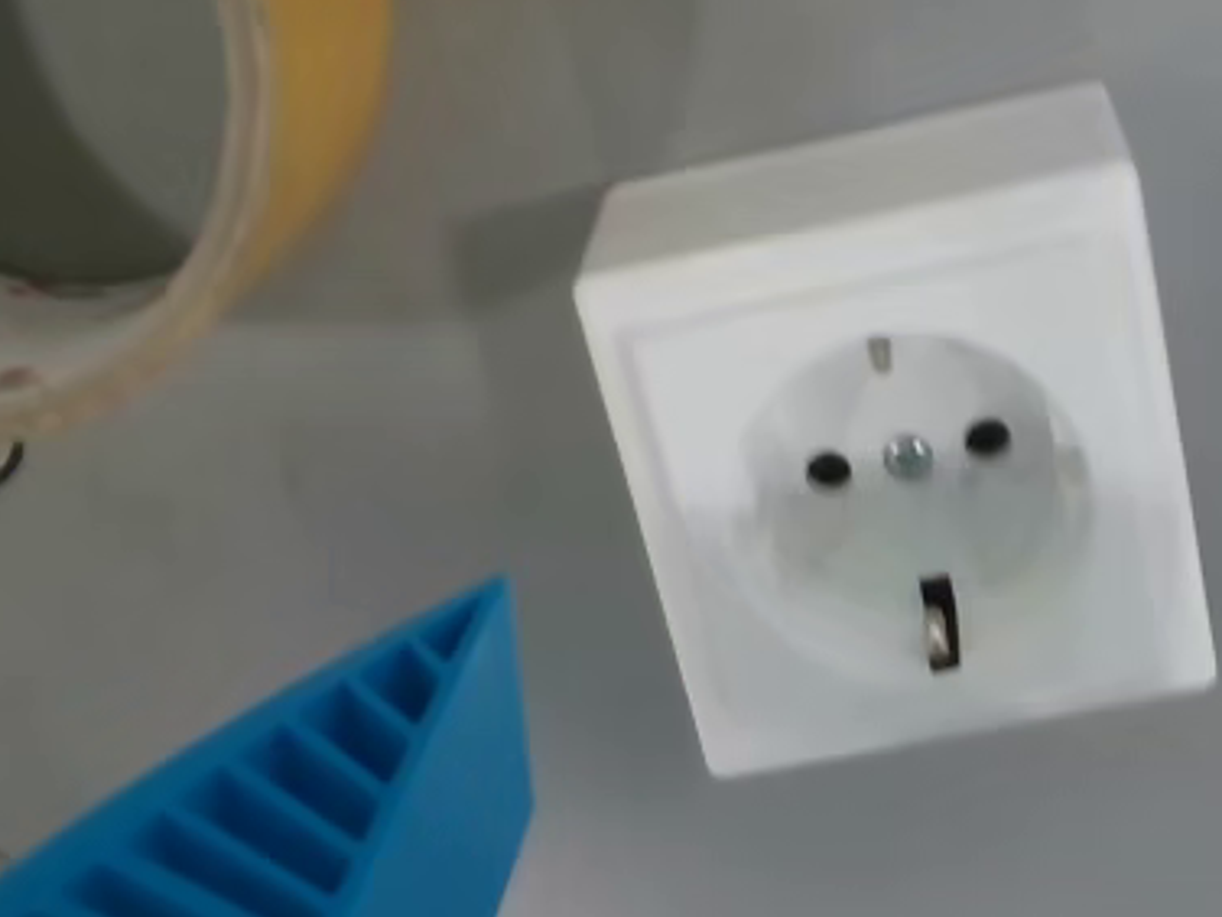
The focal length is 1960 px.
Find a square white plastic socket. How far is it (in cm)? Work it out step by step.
Pixel: (882, 356)
Opposite edges: (838, 142), (956, 732)
Span in pixels = √((956 − 838)² + (732 − 142)²) = 602 px
True span ≈ 7.3 cm
Distance from the camera = focal length × true span ÷ span in pixels = 1960 × 7.3 ÷ 602 = 23.8 cm
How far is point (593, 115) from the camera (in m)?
0.246
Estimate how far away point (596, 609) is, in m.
0.274
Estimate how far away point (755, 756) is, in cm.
23.0
